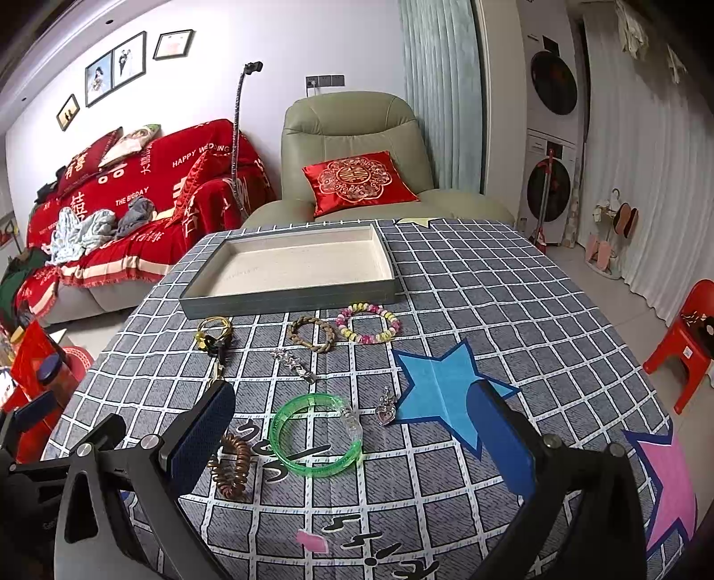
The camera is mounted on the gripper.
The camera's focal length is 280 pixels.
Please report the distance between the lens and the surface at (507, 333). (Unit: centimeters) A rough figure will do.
The depth is 29 centimeters.
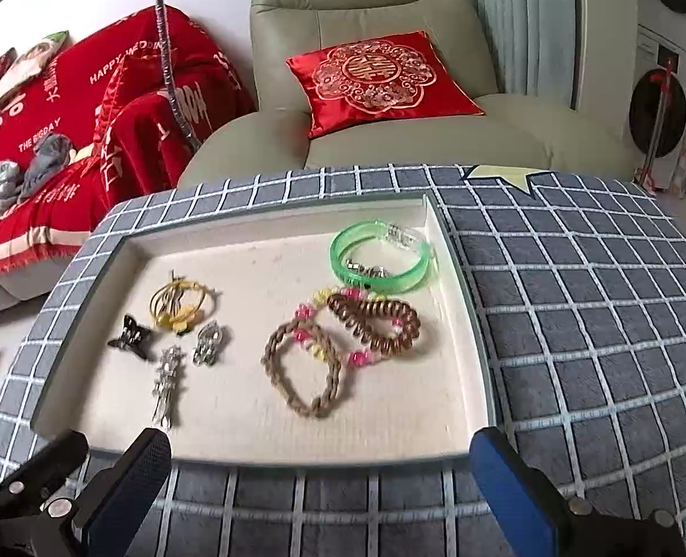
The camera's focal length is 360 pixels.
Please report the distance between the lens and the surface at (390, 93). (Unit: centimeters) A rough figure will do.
The depth is 76 centimeters.
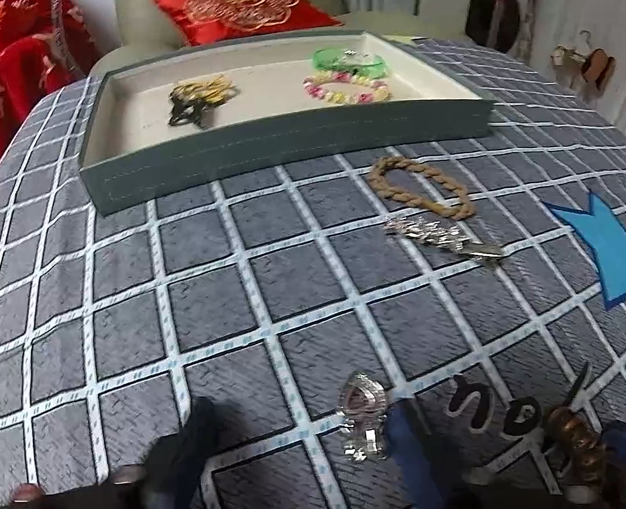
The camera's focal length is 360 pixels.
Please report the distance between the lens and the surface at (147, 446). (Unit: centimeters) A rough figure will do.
The depth is 11 centimeters.
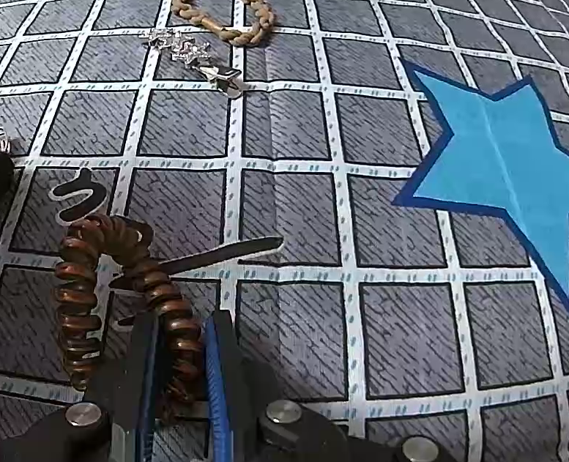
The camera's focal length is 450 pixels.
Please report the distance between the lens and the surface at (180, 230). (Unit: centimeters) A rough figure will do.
The depth is 15 centimeters.
